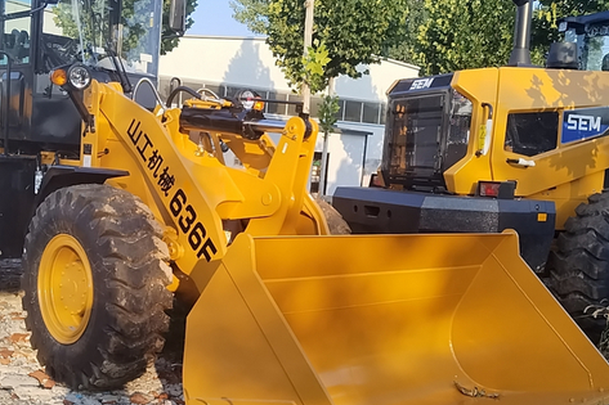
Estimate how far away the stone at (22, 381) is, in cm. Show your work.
Endpoints: (0, 381), (38, 382)
Physical span ≈ 24.6 cm
Span in pixels = √((38 - 0)² + (382 - 381)²) = 38 px
Focal length ≈ 700 px
Distance from the camera = focal length × physical span / span in pixels = 700 × 24.6 / 38 = 453.2 cm
